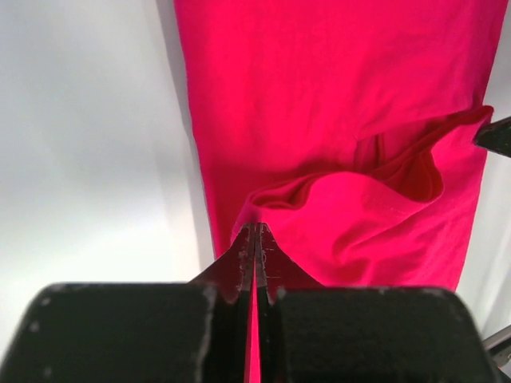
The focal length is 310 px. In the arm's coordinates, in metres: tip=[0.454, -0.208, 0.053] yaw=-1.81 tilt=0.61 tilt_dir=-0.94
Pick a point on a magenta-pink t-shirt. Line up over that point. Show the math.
Magenta-pink t-shirt: pixel (335, 96)
Going straight down, the gripper lands at: (234, 206)
Gap right in the image ~ 0.063 m
Gap up in the image ~ 0.055 m
Image right, in the arm's axes = (cos(yaw), sin(yaw)) = (cos(-1.81), sin(-1.81)) = (-0.237, -0.972)
Image up, in the arm's axes = (-sin(yaw), cos(yaw)) = (0.972, -0.237)
Move = gap right * image right + gap up * image up = 0.063 * (-0.237, -0.972) + 0.055 * (0.972, -0.237) = (0.039, -0.074) m
Goal = tip + move = (0.454, -0.208) + (0.039, -0.074) = (0.493, -0.282) m
Distance to move = sqrt(0.039**2 + (-0.074)**2) = 0.084 m
Already lined up (within 0.02 m)? 0.084 >= 0.02, so no
